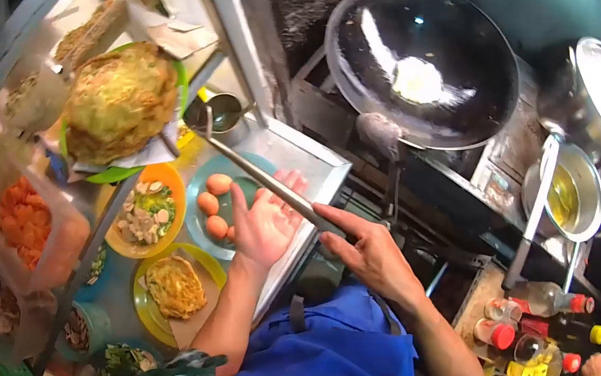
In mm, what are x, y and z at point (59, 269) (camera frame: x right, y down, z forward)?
(-322, 107, 332)

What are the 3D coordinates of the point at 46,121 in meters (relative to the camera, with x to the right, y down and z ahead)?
(-0.402, -0.108, 0.387)

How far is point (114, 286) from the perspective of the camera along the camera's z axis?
61.7cm

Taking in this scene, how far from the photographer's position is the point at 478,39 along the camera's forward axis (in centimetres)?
66.5

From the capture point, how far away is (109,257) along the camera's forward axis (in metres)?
0.617

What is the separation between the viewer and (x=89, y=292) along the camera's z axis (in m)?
0.612

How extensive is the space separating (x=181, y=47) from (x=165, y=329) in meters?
0.552

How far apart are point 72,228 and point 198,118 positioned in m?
0.295

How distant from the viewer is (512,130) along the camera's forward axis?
2.276 ft

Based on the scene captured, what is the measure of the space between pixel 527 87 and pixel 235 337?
38.25 inches

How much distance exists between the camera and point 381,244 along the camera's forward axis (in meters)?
0.365

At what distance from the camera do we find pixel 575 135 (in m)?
0.589

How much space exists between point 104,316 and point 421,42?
105.0 centimetres

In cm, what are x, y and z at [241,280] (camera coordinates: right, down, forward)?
(-8.5, 13.3, 44.9)

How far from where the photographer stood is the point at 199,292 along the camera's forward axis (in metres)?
0.622

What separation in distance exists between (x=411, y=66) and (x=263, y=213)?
0.559 m

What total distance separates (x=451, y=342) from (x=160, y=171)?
63.9cm

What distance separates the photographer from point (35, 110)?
14.08 inches
